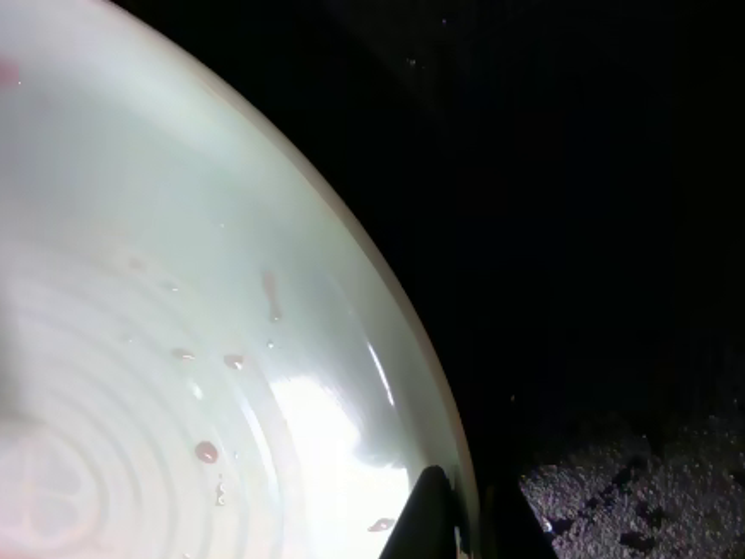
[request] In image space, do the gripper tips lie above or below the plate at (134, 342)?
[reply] below
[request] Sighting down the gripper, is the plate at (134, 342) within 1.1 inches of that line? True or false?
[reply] false
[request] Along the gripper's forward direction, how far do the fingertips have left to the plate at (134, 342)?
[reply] approximately 0.5 inches
